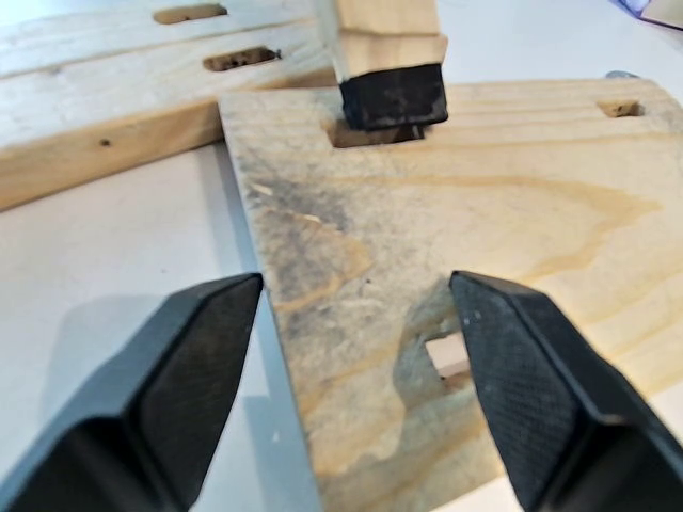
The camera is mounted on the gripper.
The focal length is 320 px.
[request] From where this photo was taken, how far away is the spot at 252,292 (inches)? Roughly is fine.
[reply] around 3 in
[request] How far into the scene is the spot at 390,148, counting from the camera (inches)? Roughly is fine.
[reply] around 5 in
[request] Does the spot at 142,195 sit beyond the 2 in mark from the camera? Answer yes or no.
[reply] yes
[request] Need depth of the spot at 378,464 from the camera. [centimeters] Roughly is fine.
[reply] around 8 cm
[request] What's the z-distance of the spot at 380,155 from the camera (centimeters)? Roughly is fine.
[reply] around 12 cm
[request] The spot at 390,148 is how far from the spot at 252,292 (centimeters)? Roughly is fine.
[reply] around 8 cm
